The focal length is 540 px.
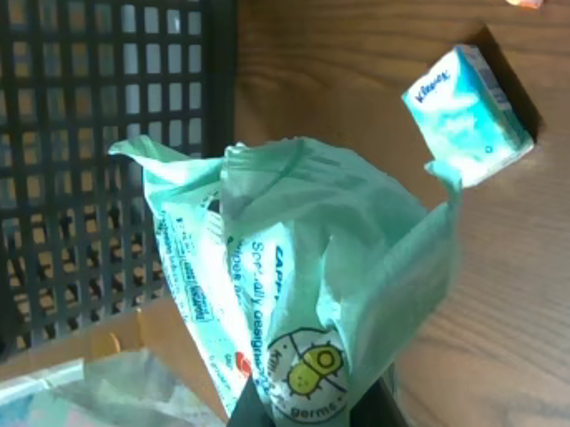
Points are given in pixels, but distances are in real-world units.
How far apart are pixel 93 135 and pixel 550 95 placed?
370 millimetres

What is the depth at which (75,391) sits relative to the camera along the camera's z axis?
36.73 inches

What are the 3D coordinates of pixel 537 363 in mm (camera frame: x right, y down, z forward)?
(159, 94, 334)

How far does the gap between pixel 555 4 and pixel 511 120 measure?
66 millimetres

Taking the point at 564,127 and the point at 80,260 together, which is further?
the point at 80,260

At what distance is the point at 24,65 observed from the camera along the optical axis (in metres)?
0.432

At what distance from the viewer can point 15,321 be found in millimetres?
487

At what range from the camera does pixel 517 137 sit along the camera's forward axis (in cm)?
30.4

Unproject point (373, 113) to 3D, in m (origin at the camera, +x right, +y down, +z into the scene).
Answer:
(0.069, -0.077, 0.416)

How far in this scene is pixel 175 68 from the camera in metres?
0.519

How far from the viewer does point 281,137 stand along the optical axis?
1.712ft

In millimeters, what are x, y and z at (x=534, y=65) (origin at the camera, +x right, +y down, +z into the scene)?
(144, -85, 305)

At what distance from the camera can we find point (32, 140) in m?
0.450

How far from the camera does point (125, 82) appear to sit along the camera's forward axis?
49.0cm

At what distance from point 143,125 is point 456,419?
0.371 m

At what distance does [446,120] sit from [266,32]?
25.3 cm

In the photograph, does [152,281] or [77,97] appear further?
[152,281]

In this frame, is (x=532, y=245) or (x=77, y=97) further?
(x=77, y=97)

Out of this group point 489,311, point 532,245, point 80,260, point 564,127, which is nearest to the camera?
point 564,127

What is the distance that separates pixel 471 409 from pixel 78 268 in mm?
363

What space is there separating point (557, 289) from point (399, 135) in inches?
6.04

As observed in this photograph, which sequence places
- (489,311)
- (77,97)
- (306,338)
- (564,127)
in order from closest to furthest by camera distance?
(306,338), (564,127), (489,311), (77,97)

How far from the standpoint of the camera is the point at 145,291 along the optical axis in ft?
1.881
